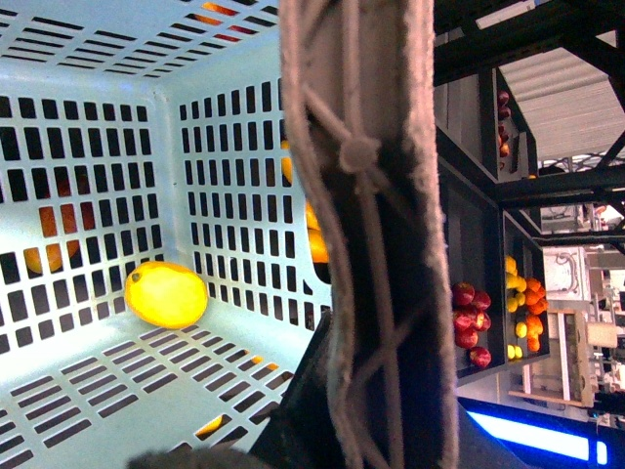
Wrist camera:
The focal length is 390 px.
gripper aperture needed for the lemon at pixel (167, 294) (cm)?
About 7 centimetres across.
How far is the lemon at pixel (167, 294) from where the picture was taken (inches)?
Around 12 inches.
